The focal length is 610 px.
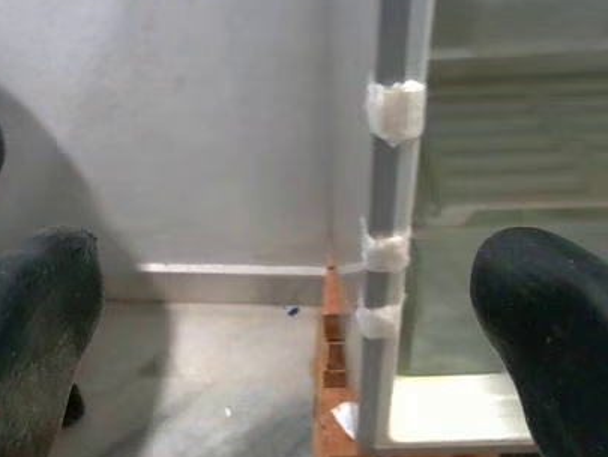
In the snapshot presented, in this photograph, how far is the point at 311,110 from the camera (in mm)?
920

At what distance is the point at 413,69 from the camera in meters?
0.400

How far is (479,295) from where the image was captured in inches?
3.94

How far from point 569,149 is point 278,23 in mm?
420

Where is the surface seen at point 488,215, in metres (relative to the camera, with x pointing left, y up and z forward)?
(-0.172, 0.012, 0.587)

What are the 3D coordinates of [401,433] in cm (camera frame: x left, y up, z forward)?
(-10.6, -22.6, 68.4)

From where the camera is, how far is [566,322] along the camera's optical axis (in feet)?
0.261

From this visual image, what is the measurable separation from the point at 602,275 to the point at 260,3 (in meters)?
0.822

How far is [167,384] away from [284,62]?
1.863 feet

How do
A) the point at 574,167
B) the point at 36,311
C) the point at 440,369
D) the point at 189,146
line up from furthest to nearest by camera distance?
the point at 189,146 → the point at 440,369 → the point at 574,167 → the point at 36,311

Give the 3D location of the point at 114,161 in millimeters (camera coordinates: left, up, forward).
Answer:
(313, 110, 984)

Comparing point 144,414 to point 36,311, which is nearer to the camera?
point 36,311

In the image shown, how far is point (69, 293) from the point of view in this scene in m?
0.086

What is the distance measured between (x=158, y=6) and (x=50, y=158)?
0.328m

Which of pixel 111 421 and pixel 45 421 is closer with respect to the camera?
pixel 45 421

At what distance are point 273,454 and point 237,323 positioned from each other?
10.75 inches

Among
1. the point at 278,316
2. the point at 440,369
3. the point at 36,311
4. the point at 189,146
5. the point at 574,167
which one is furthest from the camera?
the point at 278,316

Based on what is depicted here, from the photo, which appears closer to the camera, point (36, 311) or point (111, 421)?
point (36, 311)

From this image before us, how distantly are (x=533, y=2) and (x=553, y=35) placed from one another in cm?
3.3

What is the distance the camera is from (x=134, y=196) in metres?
1.027

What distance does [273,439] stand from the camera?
0.953 m

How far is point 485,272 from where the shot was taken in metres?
0.098

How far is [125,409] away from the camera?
3.259 feet
